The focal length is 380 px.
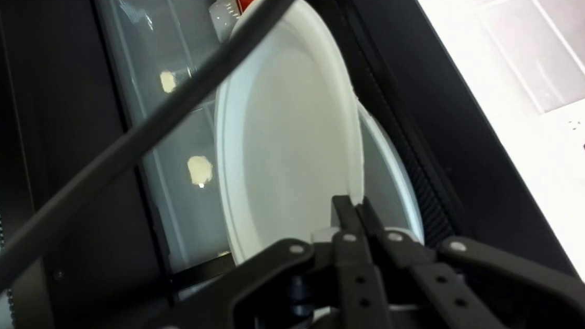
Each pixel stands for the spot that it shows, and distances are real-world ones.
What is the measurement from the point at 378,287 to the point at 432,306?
0.013m

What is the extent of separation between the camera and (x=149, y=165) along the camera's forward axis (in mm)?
636

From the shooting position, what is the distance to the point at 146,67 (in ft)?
2.282

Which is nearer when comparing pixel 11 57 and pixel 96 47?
pixel 11 57

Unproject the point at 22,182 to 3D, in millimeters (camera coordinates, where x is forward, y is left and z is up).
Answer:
(303, 218, -15)

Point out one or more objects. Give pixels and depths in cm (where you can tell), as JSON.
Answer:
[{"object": "black cable", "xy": [129, 150]}, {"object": "white plate", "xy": [291, 125], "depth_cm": 22.5}]

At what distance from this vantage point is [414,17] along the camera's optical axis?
0.297 m

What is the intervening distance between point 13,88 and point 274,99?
0.259 metres

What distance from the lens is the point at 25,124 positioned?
1.090ft

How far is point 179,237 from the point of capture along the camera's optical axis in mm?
596

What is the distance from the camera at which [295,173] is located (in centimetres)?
22.8

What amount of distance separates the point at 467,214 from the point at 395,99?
0.096m

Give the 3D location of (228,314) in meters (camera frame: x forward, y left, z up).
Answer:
(0.090, 0.015, -0.036)

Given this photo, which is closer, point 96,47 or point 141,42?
point 96,47

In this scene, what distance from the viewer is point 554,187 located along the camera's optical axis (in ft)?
1.976

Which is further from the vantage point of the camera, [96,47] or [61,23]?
[96,47]

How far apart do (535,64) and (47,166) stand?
0.739m

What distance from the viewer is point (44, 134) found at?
1.173ft
